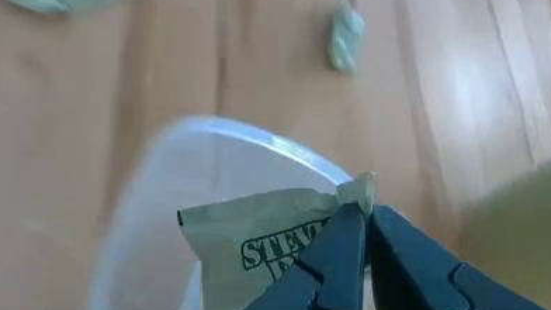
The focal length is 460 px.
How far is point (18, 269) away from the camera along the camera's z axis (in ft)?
0.559

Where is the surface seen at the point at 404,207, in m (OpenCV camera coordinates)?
(0.071, 0.029, 0.248)

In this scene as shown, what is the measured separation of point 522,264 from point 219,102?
0.169 m

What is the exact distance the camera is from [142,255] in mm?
184

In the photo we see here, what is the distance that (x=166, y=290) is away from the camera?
182 millimetres

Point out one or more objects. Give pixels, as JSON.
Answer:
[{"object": "small squarish clear bin", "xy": [187, 175]}, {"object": "packet", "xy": [256, 219]}]

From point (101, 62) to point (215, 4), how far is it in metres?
0.068

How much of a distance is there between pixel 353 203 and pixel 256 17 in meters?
0.171

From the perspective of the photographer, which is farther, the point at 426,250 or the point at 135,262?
the point at 135,262

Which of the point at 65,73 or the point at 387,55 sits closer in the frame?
the point at 65,73

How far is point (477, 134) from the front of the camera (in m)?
0.294

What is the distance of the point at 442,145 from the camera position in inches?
10.88

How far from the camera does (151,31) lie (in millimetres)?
223

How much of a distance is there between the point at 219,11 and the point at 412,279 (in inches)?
7.94

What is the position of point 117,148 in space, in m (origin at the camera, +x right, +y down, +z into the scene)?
(-0.064, -0.003, 0.198)

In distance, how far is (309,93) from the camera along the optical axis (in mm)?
248

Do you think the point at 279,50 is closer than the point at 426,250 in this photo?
No

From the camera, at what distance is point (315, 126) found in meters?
0.243
